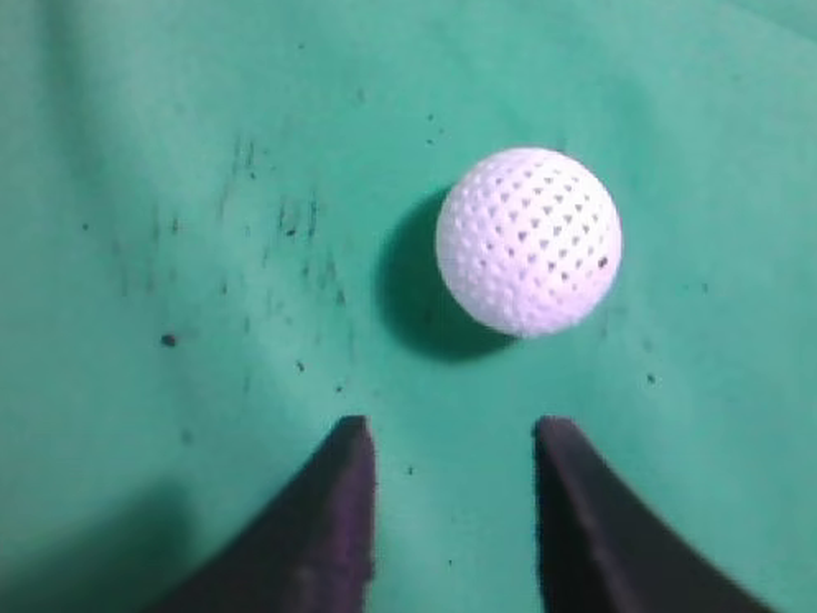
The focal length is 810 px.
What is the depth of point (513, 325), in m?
0.17
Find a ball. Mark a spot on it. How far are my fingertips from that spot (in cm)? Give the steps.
Where the fingertips would meet: pixel (447, 410), depth ≈ 12.1 cm
Ball: pixel (529, 238), depth ≈ 16.2 cm
Forward = object depth - fingertip depth = 16.2 - 12.1 = 4.1 cm
Right of the fingertips ≈ 1.6 cm
Down from the fingertips ≈ -2.6 cm
Total distance = sqrt(forward^2 + right^2 + down^2) = sqrt(4.1^2 + 1.6^2 + (-2.6)^2) = 5.1 cm
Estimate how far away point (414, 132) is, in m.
0.20
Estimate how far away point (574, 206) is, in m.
0.16
